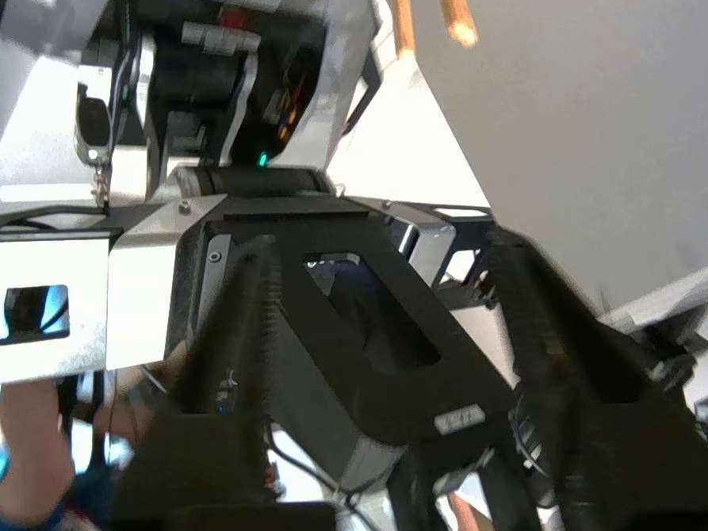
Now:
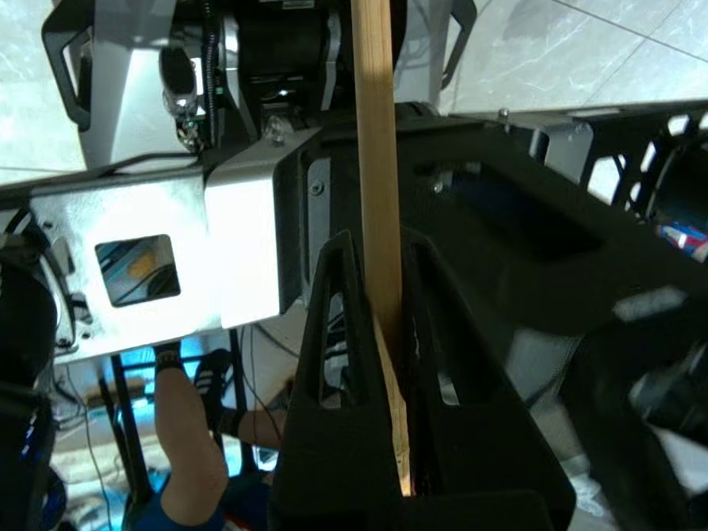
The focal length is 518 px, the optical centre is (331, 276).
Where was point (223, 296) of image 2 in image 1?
[111, 340]
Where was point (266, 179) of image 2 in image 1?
[170, 246]
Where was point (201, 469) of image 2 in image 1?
[45, 465]
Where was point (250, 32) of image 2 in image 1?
[166, 56]
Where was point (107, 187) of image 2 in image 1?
[12, 241]
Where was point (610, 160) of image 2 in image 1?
[468, 250]
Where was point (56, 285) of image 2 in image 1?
out of view
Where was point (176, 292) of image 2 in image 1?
[65, 334]
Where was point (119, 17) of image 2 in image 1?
[31, 23]
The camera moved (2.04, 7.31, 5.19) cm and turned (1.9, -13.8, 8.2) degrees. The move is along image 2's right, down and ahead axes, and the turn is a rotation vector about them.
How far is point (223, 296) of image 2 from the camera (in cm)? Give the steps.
In image 1: (111, 340)
Lens distortion: small
With the camera's turn undone = (111, 340) rotated by (-1.9, 13.8, -8.2) degrees = (257, 373)
Shift in y = 373 − 296 = 77 px
Pixels from centre = 373 − 276 = 97 px
Depth = (focal length × move down − pixels from centre × move ahead) ÷ shift = (518 × 7.31 − 97 × 5.19) ÷ 77 = (3786.58 − 503.43) ÷ 77 = 3283.15 ÷ 77 = 42.6 cm
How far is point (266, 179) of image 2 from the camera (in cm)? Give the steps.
In image 1: (170, 246)
Lens distortion: small
With the camera's turn undone = (170, 246) rotated by (-1.9, 13.8, -8.2) degrees = (298, 278)
Shift in y = 278 − 179 = 99 px
Pixels from centre = 278 − 276 = 2 px
Depth = (focal length × move down − pixels from centre × move ahead) ÷ shift = (518 × 7.31 − 2 × 5.19) ÷ 99 = (3786.58 − 10.38) ÷ 99 = 3776.2 ÷ 99 = 38.1 cm
